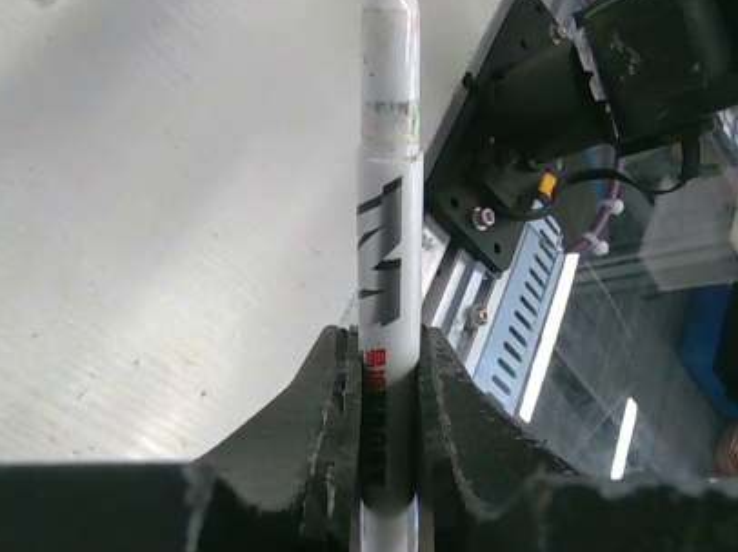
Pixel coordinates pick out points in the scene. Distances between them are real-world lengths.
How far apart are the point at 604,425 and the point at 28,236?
0.358m

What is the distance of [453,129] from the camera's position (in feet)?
1.306

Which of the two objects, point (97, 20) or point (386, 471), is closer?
point (386, 471)

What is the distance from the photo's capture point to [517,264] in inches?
16.58

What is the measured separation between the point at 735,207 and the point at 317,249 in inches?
19.50

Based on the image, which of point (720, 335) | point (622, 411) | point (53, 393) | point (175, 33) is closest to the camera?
point (53, 393)

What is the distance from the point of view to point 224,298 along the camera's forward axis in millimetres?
289

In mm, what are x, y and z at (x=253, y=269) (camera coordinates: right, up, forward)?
(-48, 3, 300)

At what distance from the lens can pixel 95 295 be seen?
0.256 m

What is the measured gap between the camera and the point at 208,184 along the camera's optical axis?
29.2 cm

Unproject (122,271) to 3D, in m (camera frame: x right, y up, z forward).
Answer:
(-0.090, 0.002, 0.264)

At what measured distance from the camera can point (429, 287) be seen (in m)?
0.374

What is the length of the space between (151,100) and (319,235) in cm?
9.2

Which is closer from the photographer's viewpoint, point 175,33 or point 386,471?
point 386,471

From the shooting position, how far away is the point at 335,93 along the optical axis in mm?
346

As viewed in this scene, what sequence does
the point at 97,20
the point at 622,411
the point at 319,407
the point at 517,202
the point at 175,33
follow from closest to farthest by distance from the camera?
the point at 319,407
the point at 97,20
the point at 175,33
the point at 517,202
the point at 622,411

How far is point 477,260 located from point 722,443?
1.027 ft

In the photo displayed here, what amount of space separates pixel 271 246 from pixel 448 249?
115mm

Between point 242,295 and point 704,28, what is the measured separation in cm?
24.2

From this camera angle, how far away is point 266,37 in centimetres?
32.3

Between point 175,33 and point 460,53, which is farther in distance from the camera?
point 460,53

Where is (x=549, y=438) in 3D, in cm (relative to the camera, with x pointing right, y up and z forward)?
(10.6, -9.5, 41.7)

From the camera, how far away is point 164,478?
1.37 inches
